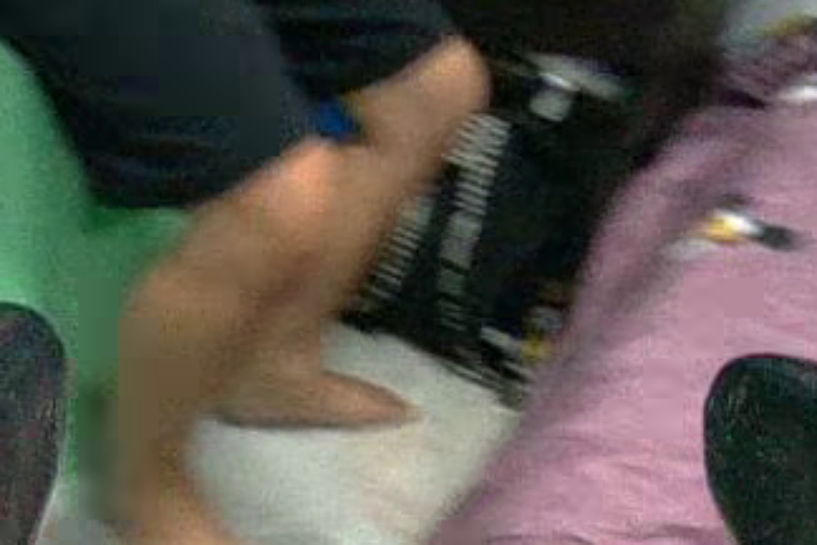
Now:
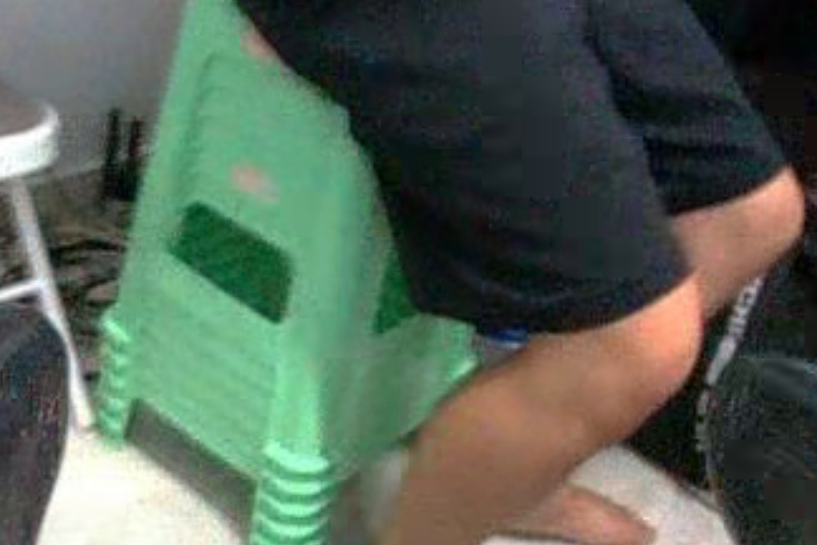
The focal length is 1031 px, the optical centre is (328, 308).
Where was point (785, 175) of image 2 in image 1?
[461, 49]
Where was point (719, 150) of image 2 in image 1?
[381, 26]
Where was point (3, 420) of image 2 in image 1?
on the gripper
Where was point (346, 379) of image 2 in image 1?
[63, 287]
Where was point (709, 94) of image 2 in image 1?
out of view
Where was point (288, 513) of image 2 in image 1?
hidden
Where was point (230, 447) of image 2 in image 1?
out of view
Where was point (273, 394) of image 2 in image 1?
out of view
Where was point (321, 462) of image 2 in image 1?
hidden
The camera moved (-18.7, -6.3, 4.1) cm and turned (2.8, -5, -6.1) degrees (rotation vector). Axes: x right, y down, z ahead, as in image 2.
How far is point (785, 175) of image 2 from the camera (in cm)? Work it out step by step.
In image 1: (461, 49)
Lens distortion: small
Corrected for the turn = (461, 49) rotated by (-2.8, 5, 6.1) degrees = (576, 119)
Disparity in x = 576 - 785 = -209 px
Pixels from centre = 576 - 328 = 248 px
Depth = (focal length * move right - pixels from centre * move ahead) / disparity = (1031 * (-18.7) - 248 * 4.1) / (-209) = (-19279.7 - 1016.8) / (-209) = -20296.5 / (-209) = 97.1 cm
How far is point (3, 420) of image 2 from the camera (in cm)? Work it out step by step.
In image 1: it moves with the camera, so can't triangulate
Depth by eye: about 8.4 cm
